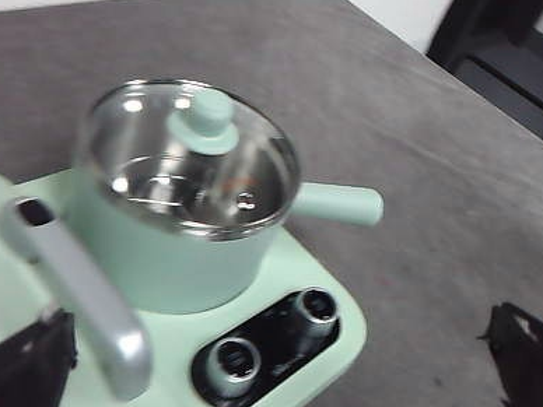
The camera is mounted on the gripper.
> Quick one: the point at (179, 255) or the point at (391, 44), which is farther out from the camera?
the point at (391, 44)
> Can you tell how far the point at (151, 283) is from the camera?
427 mm
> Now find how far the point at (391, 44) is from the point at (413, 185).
354 mm
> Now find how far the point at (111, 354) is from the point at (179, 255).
81 mm
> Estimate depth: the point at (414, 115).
879 mm
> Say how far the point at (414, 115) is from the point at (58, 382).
812 mm
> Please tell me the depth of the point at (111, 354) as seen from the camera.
348 mm
